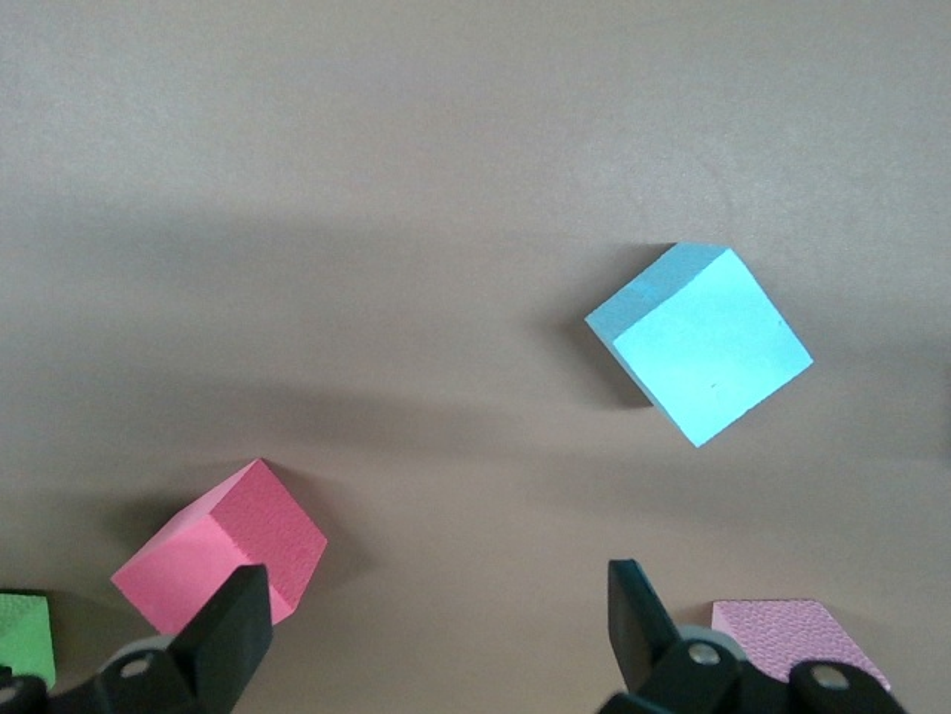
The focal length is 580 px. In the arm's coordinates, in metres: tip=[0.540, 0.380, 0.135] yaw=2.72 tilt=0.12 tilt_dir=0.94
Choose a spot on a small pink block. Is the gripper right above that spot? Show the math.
Small pink block: pixel (245, 521)
Going straight down, the gripper lands at: (461, 413)
Error right in the image ≈ -0.100 m
Error up in the image ≈ -0.037 m
Image right, in the arm's axes = (cos(yaw), sin(yaw)) = (cos(2.72), sin(2.72)) = (-0.912, 0.409)
Image up, in the arm's axes = (-sin(yaw), cos(yaw)) = (-0.409, -0.912)
Move = error right × image right + error up × image up = -0.100 × (-0.912, 0.409) + (-0.037) × (-0.409, -0.912) = (0.106, -0.007) m
New position = tip + move = (0.540, 0.380) + (0.106, -0.007) = (0.646, 0.373) m
Length of the move = √(0.106² + (-0.007)²) = 0.106 m
Lined up (within 0.02 m)? 0.106 ≥ 0.02, so no
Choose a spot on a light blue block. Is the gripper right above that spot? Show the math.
Light blue block: pixel (694, 330)
Going straight down, the gripper lands at: (461, 413)
Error right in the image ≈ 0.096 m
Error up in the image ≈ 0.053 m
Image right, in the arm's axes = (cos(yaw), sin(yaw)) = (cos(2.72), sin(2.72)) = (-0.912, 0.409)
Image up, in the arm's axes = (-sin(yaw), cos(yaw)) = (-0.409, -0.912)
Move = error right × image right + error up × image up = 0.096 × (-0.912, 0.409) + 0.053 × (-0.409, -0.912) = (-0.109, -0.009) m
New position = tip + move = (0.540, 0.380) + (-0.109, -0.009) = (0.431, 0.371) m
Length of the move = √((-0.109)² + (-0.009)²) = 0.109 m
Lined up (within 0.02 m)? 0.109 ≥ 0.02, so no
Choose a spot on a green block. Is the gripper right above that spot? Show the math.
Green block: pixel (24, 613)
Going straight down, the gripper lands at: (461, 413)
Error right in the image ≈ -0.244 m
Error up in the image ≈ -0.111 m
Image right, in the arm's axes = (cos(yaw), sin(yaw)) = (cos(2.72), sin(2.72)) = (-0.912, 0.409)
Image up, in the arm's axes = (-sin(yaw), cos(yaw)) = (-0.409, -0.912)
Move = error right × image right + error up × image up = -0.244 × (-0.912, 0.409) + (-0.111) × (-0.409, -0.912) = (0.268, 0.001) m
New position = tip + move = (0.540, 0.380) + (0.268, 0.001) = (0.808, 0.381) m
Length of the move = √(0.268² + 0.001²) = 0.268 m
Lined up (within 0.02 m)? 0.268 ≥ 0.02, so no
